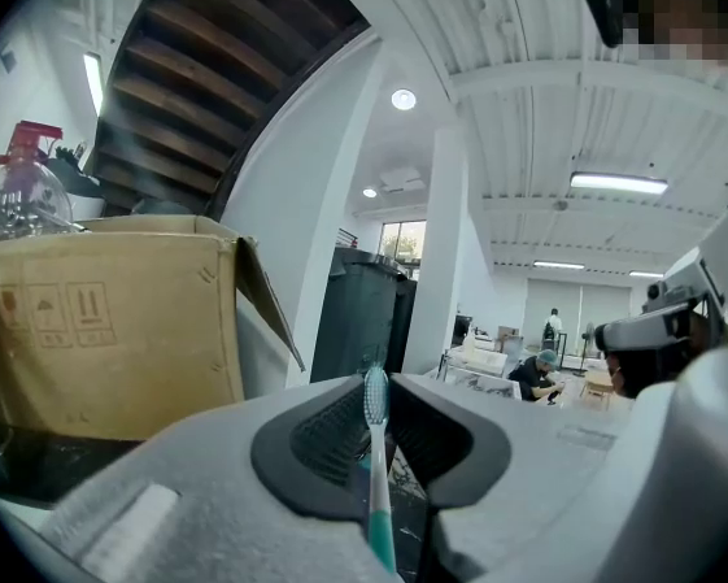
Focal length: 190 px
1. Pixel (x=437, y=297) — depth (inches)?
Roughly 46.1 in.
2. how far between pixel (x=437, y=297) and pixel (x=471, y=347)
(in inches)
Estimated: 29.0 in.
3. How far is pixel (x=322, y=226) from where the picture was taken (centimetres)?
The depth is 61.1 cm.
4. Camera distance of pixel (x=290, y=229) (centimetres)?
That's 69.9 cm.
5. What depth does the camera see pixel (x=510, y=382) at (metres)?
Its depth is about 0.852 m.
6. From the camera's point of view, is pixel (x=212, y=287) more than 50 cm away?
No.
